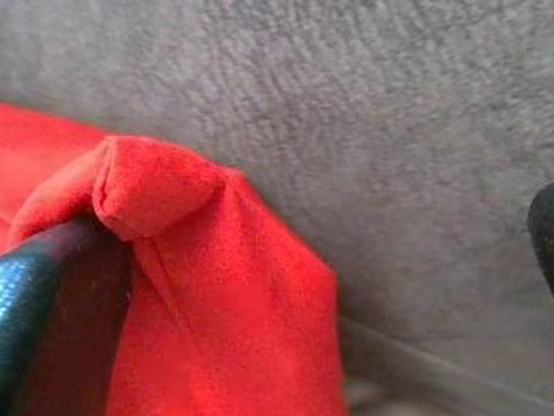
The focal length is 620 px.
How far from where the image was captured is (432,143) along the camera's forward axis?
0.405ft

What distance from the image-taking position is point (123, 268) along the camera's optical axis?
95 mm

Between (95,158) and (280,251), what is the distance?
42 mm

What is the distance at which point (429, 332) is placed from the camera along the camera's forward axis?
0.442ft

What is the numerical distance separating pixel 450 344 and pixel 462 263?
0.020 metres

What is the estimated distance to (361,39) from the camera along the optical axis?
13.1 centimetres

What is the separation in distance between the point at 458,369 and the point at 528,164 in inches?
1.94

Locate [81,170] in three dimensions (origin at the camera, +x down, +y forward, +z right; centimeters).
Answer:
(-0.5, 8.8, -2.7)

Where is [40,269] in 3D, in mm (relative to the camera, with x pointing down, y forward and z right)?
(7, 68, -26)

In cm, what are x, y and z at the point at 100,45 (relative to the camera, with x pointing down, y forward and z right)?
(-4.8, 18.6, -5.2)

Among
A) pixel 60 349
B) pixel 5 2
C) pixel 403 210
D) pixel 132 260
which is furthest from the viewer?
pixel 5 2

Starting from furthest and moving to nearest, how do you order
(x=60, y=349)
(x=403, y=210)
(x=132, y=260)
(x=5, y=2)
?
(x=5, y=2) > (x=403, y=210) > (x=132, y=260) > (x=60, y=349)

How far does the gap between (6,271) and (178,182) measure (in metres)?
0.038

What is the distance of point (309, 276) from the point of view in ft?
0.388

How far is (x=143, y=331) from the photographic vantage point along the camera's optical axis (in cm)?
10.5

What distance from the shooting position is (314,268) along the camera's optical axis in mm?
120

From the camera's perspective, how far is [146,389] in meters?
0.106

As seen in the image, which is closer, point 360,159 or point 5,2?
point 360,159

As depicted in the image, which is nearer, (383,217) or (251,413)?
(251,413)

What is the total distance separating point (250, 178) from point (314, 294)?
0.040 metres

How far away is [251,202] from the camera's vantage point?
4.70 inches

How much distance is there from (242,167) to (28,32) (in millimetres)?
109

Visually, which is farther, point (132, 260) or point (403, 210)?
point (403, 210)
